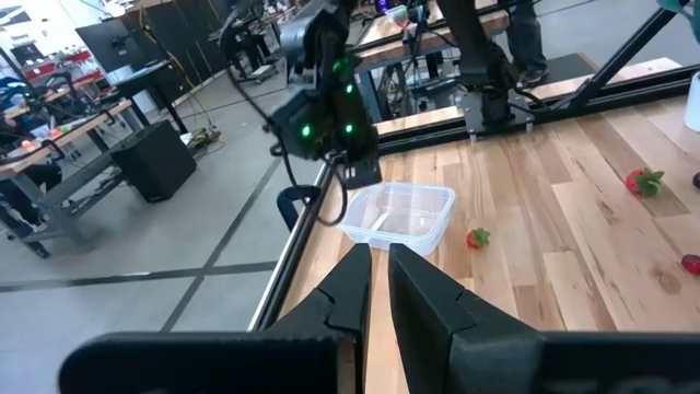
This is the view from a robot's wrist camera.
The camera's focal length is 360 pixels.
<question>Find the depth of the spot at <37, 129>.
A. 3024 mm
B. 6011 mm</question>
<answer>A</answer>
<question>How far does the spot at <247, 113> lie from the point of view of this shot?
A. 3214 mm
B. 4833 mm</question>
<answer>B</answer>
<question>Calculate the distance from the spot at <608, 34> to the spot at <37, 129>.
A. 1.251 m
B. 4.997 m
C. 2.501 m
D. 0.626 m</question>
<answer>B</answer>
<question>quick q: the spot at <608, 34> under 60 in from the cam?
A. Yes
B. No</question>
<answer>B</answer>
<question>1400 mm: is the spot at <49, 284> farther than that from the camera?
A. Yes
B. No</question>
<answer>A</answer>
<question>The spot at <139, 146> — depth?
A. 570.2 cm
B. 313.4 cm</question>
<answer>B</answer>
